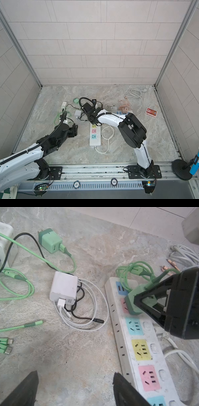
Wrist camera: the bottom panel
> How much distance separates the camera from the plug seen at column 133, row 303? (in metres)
0.240 meters.
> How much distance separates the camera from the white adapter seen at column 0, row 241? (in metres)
0.164 meters.
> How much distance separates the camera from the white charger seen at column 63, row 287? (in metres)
0.205 meters.
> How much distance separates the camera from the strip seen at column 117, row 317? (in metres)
0.236 meters.
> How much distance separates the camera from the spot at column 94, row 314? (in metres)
0.237 meters.
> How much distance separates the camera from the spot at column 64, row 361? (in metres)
0.177 meters.
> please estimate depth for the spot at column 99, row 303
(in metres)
0.267 meters.
